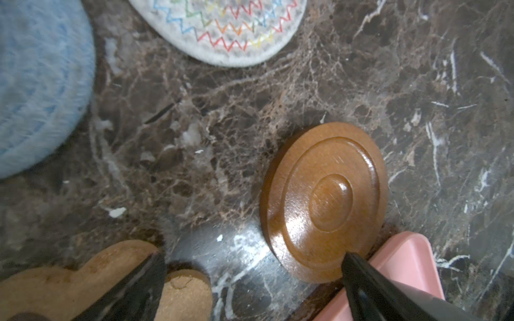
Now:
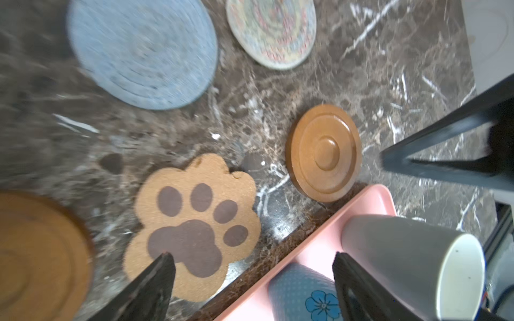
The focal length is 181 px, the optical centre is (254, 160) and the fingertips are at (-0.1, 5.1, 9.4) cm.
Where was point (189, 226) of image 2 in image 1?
out of view
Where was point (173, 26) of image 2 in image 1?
out of view
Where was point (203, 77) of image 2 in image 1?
[60, 106]
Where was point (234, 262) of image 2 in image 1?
out of view
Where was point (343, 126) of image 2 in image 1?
[358, 153]
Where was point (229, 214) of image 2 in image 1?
out of view
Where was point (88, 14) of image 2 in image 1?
out of view
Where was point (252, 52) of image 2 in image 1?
[176, 39]
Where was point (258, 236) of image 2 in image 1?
out of view
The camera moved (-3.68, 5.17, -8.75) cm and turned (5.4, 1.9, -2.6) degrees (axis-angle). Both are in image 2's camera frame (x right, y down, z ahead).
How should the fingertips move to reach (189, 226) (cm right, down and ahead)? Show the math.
In image 1: out of view, so can't triangulate
Depth ≈ 16.2 cm
Right of the camera ≈ -5.9 cm
Down from the camera ≈ 5.5 cm
Offset = (right, down, depth) - fingertips = (-5.9, 5.5, 16.2) - (-0.1, 5.1, 9.4) = (-5.8, 0.4, 6.8) cm
If I closed now, would that point be between the fingertips? no
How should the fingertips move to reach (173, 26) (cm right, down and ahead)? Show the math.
In image 1: out of view, so can't triangulate
Depth ≈ 15.2 cm
Right of the camera ≈ -6.9 cm
Down from the camera ≈ -10.6 cm
Offset = (right, down, depth) - fingertips = (-6.9, -10.6, 15.2) - (-0.1, 5.1, 9.4) = (-6.8, -15.7, 5.8) cm
If I closed now, would that point be between the fingertips? no
